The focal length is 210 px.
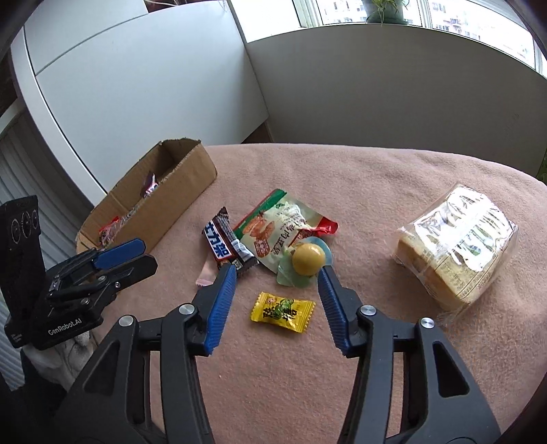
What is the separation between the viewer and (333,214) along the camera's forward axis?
20.8 centimetres

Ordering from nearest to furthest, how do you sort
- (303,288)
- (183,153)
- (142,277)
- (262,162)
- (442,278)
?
1. (442,278)
2. (142,277)
3. (303,288)
4. (262,162)
5. (183,153)

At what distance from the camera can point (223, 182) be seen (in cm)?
30.5

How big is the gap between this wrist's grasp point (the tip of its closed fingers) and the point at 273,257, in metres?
0.063

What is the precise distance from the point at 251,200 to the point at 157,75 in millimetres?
421

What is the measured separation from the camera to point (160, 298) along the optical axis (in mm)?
204

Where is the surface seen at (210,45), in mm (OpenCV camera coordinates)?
(-190, -504, 452)

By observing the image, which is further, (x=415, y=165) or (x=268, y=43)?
(x=268, y=43)

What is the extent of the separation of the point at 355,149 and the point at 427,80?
0.440 meters

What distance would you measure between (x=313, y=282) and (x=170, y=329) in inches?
5.22

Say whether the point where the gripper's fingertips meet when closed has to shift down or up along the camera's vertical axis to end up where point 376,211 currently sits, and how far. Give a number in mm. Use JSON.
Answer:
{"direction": "up", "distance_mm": 41}

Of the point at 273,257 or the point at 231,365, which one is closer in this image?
the point at 231,365

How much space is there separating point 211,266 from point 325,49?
640 mm

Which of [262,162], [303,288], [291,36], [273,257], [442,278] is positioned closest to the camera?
[442,278]

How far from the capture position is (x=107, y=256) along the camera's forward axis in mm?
156

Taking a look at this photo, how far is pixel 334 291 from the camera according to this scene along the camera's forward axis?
9.2 cm

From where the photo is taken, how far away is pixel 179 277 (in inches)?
8.52

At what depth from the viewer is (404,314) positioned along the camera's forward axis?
12.8 centimetres

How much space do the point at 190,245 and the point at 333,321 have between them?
208 mm

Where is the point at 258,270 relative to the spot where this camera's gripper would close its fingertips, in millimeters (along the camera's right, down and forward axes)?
(-16, 16, 67)

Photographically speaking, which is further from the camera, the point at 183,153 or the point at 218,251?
the point at 183,153

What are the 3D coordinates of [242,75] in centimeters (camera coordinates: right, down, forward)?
(-10.9, -47.7, 59.8)

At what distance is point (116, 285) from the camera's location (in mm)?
115

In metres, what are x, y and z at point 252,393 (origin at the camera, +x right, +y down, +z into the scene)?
(-0.017, 0.140, 0.120)

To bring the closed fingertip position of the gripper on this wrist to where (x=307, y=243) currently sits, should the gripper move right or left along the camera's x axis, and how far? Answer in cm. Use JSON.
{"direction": "right", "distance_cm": 2.7}

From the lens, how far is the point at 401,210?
0.184m

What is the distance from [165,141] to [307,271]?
0.359 m
